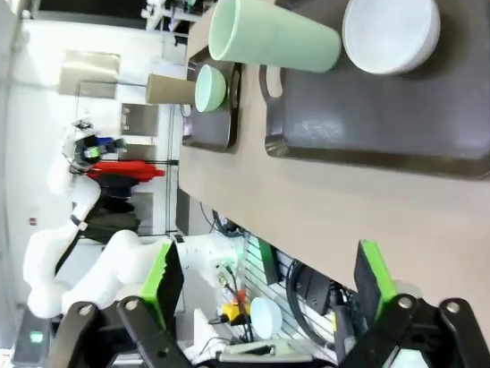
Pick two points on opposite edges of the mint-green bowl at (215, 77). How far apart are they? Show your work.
Physical size ~ 10.1 cm
Edge pixels: (210, 66), (210, 110)
Apparent size = 110 - 66 = 44 px
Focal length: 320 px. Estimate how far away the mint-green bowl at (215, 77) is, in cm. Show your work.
Depth = focal length * physical size / apparent size = 320 * 10.1 / 44 = 73.5 cm
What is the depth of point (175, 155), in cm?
459.6
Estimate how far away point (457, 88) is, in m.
0.27
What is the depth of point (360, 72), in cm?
38.6
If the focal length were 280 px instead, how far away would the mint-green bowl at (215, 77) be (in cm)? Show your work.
Depth = focal length * physical size / apparent size = 280 * 10.1 / 44 = 64.3 cm
